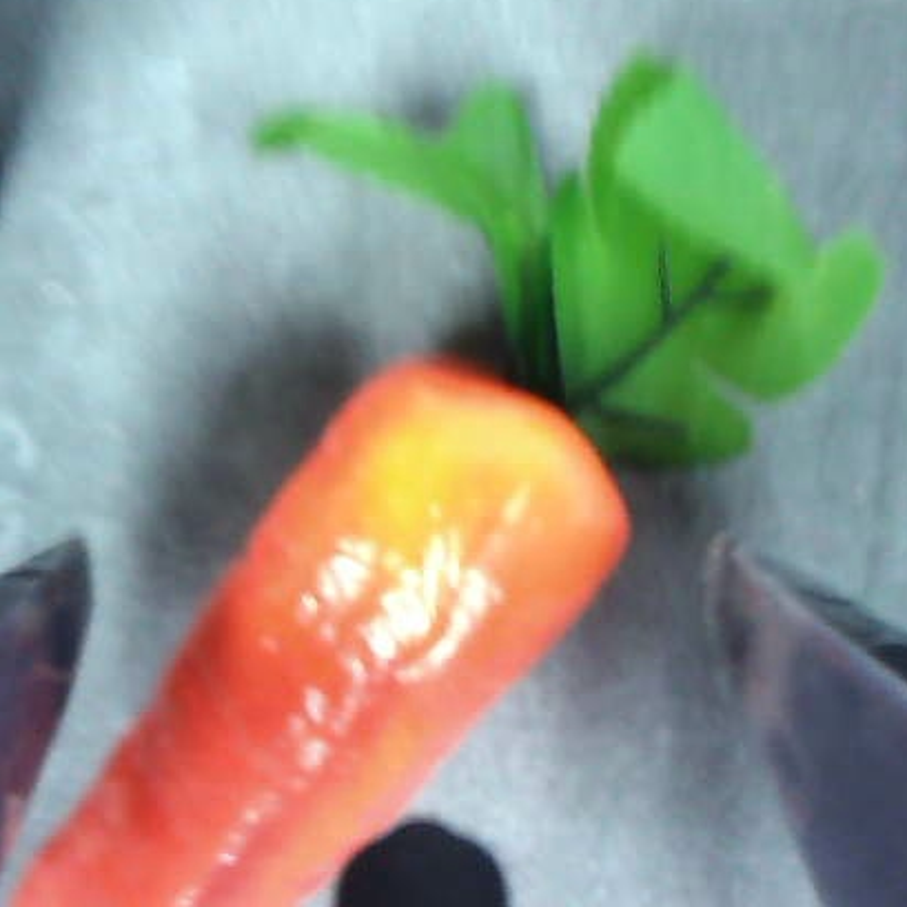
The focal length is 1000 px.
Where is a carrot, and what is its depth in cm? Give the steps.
Position in the image: (347, 655)
Edges: (210, 601), (435, 768)
Size in pixels = sqrt((435 - 210)**2 + (768 - 601)**2) = 280 px
Actual size ~ 3.4 cm
Depth = focal length * actual size / size in pixels = 1000 * 3.4 / 280 = 12.1 cm
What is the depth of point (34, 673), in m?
0.123
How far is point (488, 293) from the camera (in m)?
0.156
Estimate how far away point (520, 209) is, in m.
0.135
